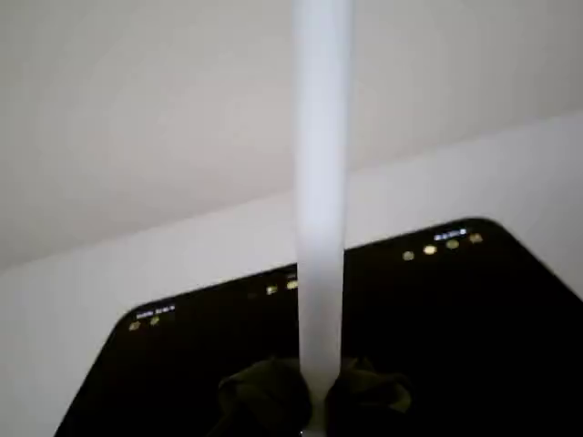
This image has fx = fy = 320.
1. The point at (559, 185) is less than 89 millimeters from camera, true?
No
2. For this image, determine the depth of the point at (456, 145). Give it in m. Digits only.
0.231
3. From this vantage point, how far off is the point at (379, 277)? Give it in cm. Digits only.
13.8
